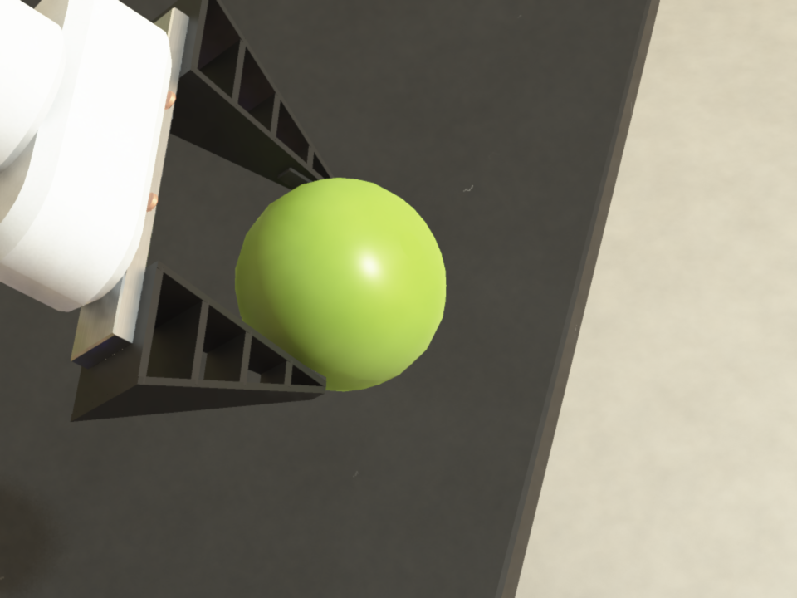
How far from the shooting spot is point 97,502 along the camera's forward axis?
23.55 inches

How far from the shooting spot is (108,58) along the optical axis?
0.367m

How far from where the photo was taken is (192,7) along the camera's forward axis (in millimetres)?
414

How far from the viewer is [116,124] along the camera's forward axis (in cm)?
36.0

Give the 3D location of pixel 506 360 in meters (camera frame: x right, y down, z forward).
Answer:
(0.047, 0.026, 0.631)

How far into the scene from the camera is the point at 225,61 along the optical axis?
1.385ft

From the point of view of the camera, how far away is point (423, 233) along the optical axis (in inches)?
16.25

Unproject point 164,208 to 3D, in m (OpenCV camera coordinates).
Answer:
(-0.117, -0.046, 0.732)

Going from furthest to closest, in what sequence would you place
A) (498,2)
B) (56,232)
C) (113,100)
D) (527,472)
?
(498,2) > (527,472) > (113,100) > (56,232)

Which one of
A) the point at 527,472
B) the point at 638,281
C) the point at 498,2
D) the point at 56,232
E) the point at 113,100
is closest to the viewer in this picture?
the point at 56,232

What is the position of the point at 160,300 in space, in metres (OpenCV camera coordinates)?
(-0.060, 0.000, 0.371)

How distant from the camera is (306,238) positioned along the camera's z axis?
1.294 feet

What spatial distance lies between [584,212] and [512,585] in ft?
0.668

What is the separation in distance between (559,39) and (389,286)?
43.9 centimetres

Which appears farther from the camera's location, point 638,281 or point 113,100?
point 638,281

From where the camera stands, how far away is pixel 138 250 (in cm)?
36.3

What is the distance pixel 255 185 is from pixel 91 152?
38.7 cm

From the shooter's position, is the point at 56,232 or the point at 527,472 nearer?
the point at 56,232

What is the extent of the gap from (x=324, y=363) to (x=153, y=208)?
2.66 inches

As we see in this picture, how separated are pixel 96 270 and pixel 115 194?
0.019m

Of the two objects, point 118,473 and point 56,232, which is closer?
point 56,232

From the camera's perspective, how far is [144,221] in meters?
0.368

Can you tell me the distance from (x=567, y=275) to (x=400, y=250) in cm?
27.6
